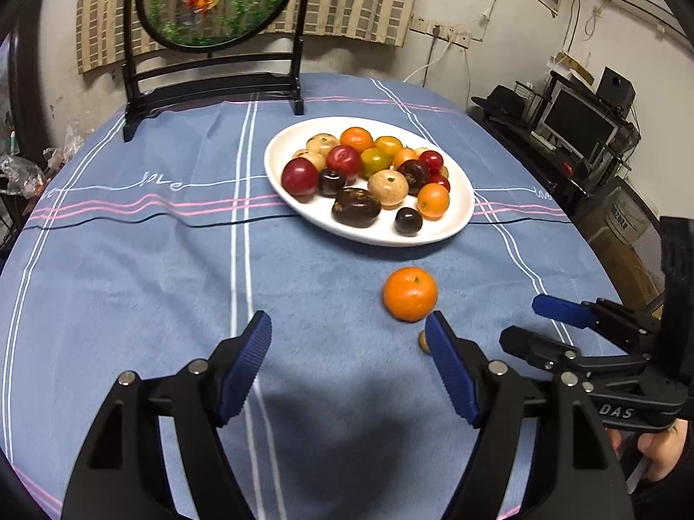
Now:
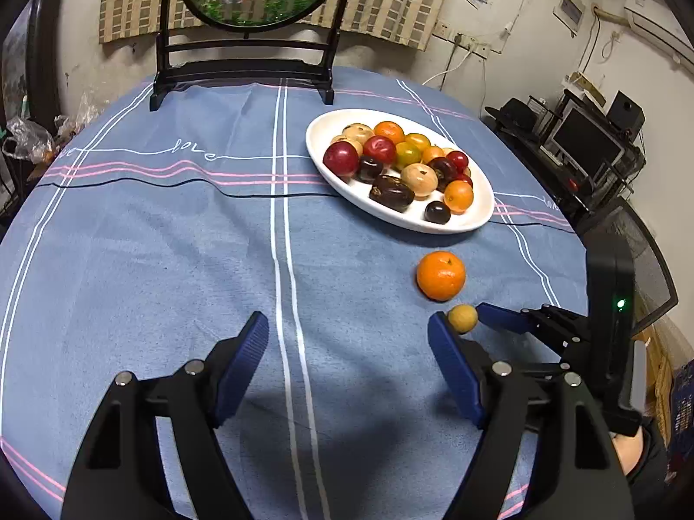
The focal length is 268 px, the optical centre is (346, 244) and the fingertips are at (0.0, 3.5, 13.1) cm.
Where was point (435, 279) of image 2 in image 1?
[402, 300]
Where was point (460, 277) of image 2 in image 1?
[429, 295]
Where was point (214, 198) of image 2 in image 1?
[175, 232]
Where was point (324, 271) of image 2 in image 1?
[284, 299]
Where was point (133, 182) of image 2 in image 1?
[104, 221]
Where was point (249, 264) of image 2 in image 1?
[205, 299]
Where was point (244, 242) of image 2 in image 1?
[201, 277]
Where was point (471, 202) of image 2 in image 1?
[448, 205]
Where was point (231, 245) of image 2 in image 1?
[190, 281]
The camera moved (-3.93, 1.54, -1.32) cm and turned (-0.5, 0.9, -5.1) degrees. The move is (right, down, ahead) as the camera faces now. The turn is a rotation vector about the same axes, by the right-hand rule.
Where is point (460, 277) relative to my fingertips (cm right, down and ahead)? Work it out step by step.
In image 1: (429, 295)
Lens distortion: too large to triangulate
Estimated depth ≈ 21.3 cm
Right of the camera ≈ 9.7 cm
Down from the camera ≈ 2.8 cm
Offset = (right, down, depth) − fingertips = (9.7, 2.8, 21.3) − (0.0, 3.5, 13.1) = (9.7, -0.7, 8.2) cm
Between the fingers? no
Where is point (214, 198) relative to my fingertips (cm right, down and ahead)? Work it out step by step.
In image 1: (175, 232)
Lens distortion: too large to triangulate
Estimated depth ≈ 22.5 cm
Right of the camera ≈ -12.4 cm
Down from the camera ≈ -4.3 cm
Offset = (right, down, depth) − fingertips = (-12.4, -4.3, 22.5) − (0.0, 3.5, 13.1) = (-12.4, -7.8, 9.4) cm
Between the fingers? no
